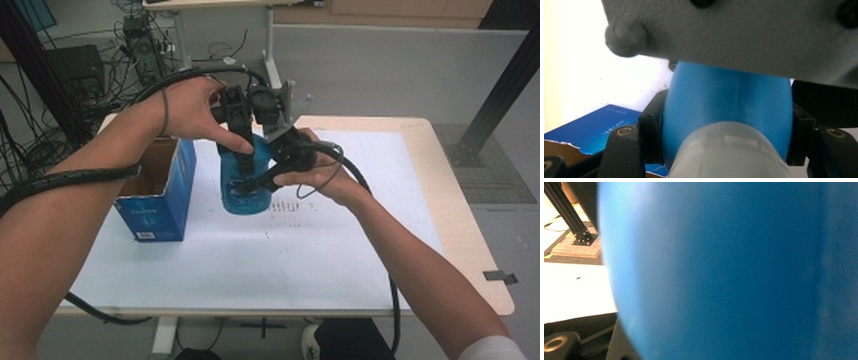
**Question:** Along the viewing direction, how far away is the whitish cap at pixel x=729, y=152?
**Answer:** around 5.1 cm

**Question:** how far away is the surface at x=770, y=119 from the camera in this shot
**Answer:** around 7.0 cm

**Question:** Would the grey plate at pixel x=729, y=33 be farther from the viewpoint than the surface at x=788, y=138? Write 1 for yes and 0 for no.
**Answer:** 0

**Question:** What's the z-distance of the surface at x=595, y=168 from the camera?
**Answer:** around 6.3 cm

